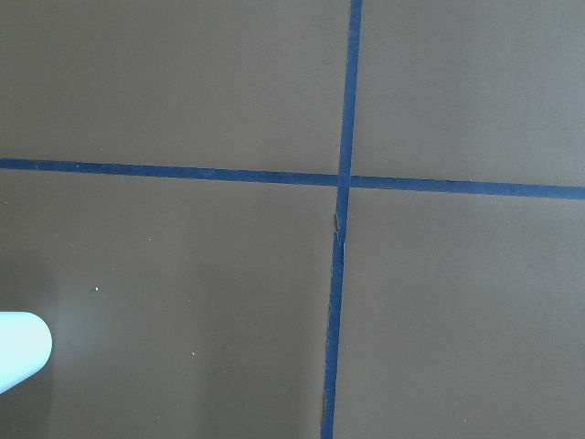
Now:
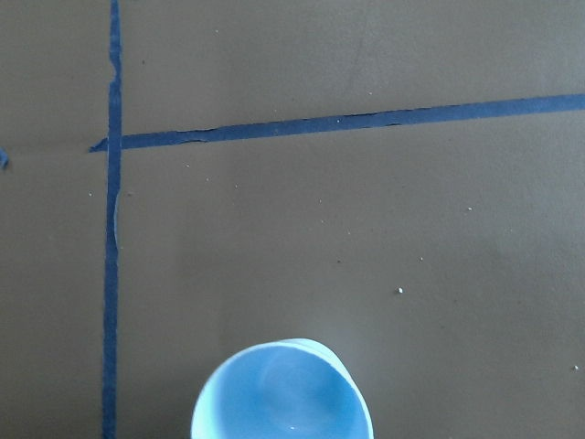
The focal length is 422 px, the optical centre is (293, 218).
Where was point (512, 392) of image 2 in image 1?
[153, 364]
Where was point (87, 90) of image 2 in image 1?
out of view
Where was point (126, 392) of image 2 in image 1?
out of view
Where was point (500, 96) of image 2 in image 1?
[183, 163]
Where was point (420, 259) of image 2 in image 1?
[113, 269]
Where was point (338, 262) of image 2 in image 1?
[61, 264]
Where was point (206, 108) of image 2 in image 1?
out of view
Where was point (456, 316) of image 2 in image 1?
[128, 310]
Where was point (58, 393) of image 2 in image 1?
out of view
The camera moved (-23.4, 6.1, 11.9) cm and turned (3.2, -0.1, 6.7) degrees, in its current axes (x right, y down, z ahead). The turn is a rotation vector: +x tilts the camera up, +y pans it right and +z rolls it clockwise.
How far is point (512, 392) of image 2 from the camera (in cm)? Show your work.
Same point in image 1: (153, 364)
Lens distortion: small
With the camera's turn undone = (153, 364) rotated by (-3.2, 0.1, -6.7) degrees = (170, 407)
Parallax in x = 170 - 512 = -342 px
Pixels from centre = 170 - 293 = -123 px
Depth = (focal length * move right - pixels from centre * move ahead) / parallax = (422 * (-23.4) - (-123) * 11.9) / (-342) = (-9874.8 - (-1463.7)) / (-342) = -8411.1 / (-342) = 24.6 cm
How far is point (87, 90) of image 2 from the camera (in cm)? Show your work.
Same point in image 1: out of view, so can't triangulate
Depth by eye ~ 30.3 cm
